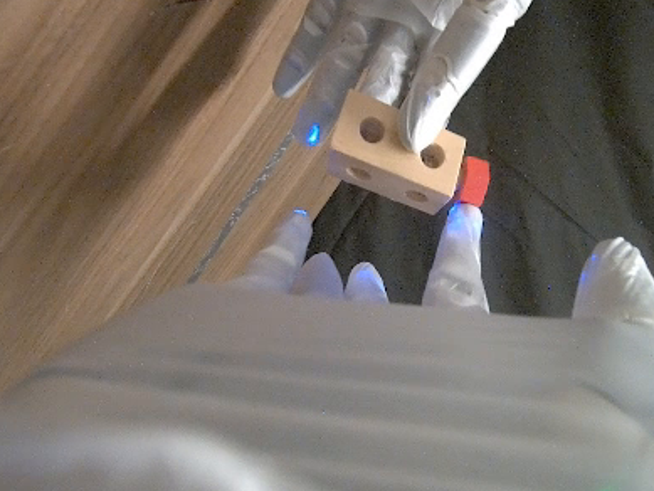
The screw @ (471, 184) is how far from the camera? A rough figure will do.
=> Depth: 17 cm.
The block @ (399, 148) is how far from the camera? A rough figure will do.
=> Depth: 17 cm.
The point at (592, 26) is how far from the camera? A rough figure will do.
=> Depth: 62 cm.
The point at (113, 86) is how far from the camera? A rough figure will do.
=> Depth: 23 cm.
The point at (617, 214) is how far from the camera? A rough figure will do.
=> Depth: 60 cm.
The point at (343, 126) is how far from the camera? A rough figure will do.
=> Depth: 18 cm.
